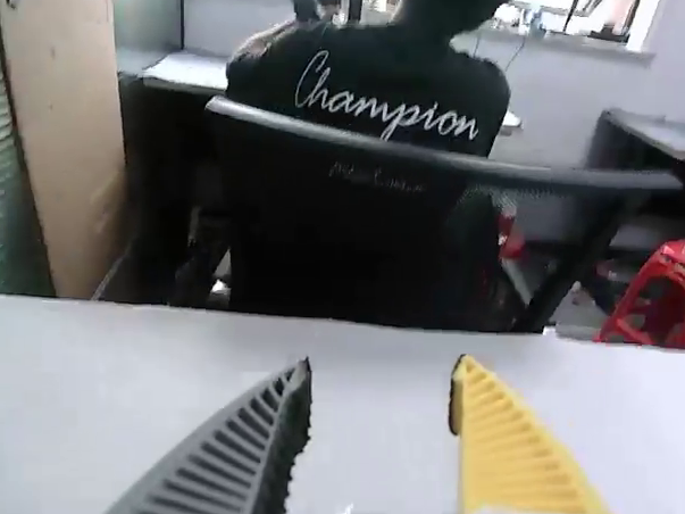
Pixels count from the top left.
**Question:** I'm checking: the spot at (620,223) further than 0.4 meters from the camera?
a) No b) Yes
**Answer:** b

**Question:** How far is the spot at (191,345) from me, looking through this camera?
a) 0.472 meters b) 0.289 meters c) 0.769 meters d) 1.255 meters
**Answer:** a

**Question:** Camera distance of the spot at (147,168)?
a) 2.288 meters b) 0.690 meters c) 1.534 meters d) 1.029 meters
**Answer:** c

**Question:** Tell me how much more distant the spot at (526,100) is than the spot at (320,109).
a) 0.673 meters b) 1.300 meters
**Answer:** b

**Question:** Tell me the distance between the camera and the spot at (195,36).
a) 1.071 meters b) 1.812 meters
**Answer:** b

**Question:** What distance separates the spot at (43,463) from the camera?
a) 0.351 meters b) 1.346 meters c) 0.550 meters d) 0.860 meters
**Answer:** a

